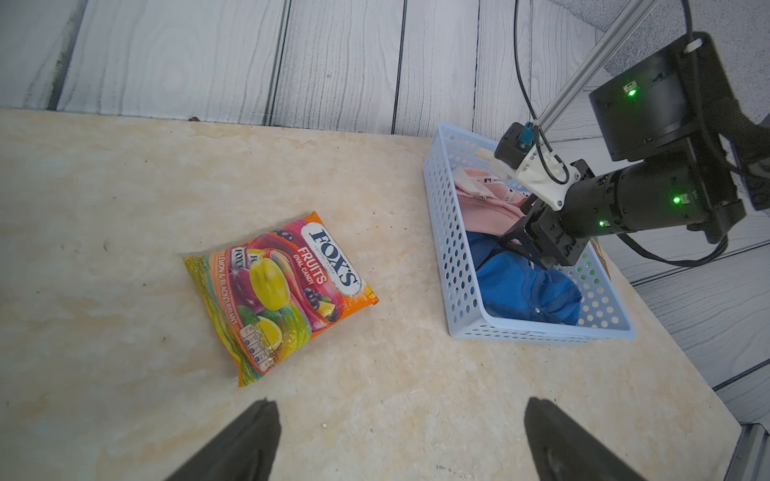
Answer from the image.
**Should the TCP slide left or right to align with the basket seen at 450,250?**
Right.

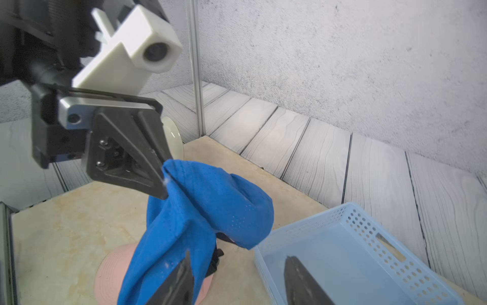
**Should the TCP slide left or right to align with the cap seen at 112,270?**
Left.

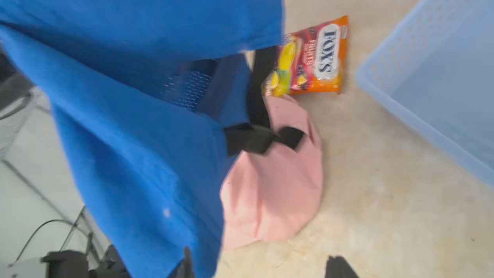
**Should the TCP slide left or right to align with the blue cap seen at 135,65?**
Left.

